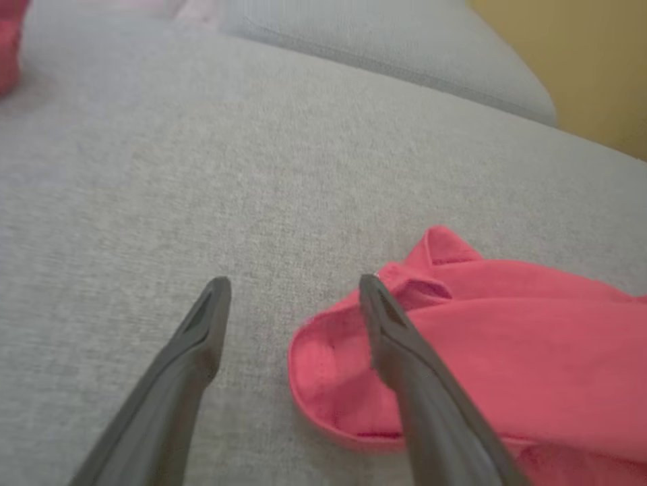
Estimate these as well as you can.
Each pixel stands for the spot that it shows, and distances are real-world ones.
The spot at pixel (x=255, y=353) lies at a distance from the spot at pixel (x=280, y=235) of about 51 mm.
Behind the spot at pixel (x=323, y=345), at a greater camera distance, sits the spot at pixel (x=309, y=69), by 160 mm.
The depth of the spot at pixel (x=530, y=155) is 267 mm.
